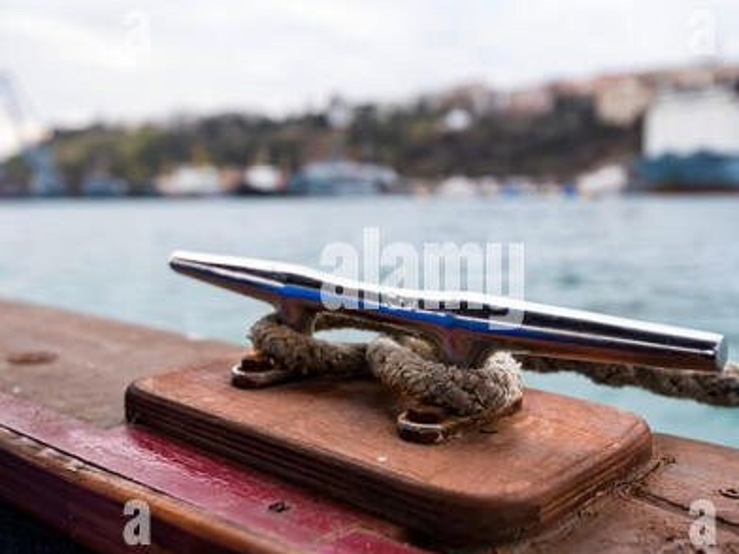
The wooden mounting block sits 40 centimetres from the camera.
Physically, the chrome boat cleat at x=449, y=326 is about 21 centimetres in length.
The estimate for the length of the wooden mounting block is 19 centimetres.
